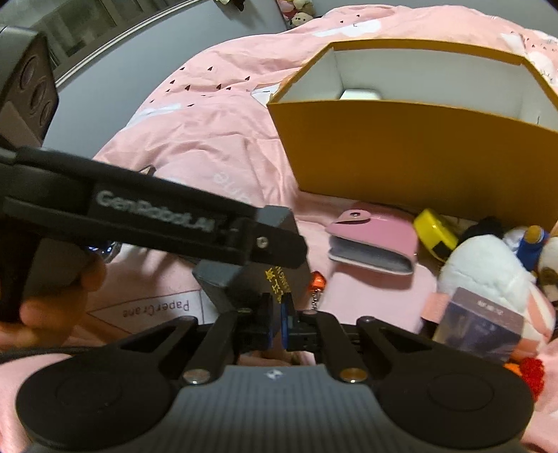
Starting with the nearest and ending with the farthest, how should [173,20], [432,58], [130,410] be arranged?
[130,410] → [432,58] → [173,20]

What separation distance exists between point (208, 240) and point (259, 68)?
0.502 meters

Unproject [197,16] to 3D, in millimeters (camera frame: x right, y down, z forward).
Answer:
(-487, -1269, 1161)

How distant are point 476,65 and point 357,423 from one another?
1.195ft

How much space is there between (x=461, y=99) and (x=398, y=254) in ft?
0.825

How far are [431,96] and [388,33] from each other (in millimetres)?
214

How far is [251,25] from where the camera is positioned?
1.442 m

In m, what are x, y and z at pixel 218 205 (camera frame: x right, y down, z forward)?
(-0.019, -0.007, 0.080)

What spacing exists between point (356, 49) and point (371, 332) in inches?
13.46

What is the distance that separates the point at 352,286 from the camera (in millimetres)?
192

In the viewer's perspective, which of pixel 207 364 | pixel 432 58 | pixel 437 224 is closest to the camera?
pixel 207 364

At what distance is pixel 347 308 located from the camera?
0.183 meters

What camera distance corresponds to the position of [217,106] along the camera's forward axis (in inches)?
14.71

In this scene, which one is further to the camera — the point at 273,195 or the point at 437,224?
the point at 273,195

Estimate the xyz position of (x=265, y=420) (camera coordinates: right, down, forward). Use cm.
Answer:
(-0.3, 3.8, 4.1)

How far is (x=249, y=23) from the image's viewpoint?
1428 millimetres

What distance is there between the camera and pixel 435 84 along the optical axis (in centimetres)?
26.1

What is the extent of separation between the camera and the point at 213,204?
79mm

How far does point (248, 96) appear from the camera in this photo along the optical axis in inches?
16.11

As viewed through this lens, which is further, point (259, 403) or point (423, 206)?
point (423, 206)

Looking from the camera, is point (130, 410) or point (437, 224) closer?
point (130, 410)

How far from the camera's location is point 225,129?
1.105 ft

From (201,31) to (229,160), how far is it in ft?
5.009
